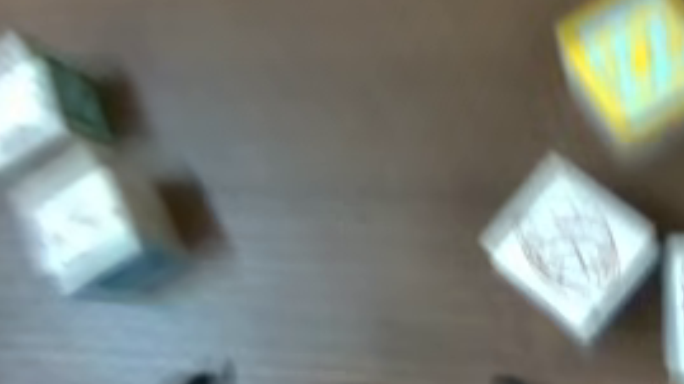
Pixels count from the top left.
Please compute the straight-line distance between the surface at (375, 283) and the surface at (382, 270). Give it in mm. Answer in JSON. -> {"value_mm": 4}
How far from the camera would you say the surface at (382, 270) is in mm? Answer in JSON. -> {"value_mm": 245}
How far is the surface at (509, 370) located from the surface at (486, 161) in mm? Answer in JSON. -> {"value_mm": 58}
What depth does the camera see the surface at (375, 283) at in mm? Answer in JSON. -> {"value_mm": 245}
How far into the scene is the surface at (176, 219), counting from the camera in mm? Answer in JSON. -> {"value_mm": 269}
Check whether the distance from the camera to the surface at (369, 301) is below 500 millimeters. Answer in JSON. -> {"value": true}
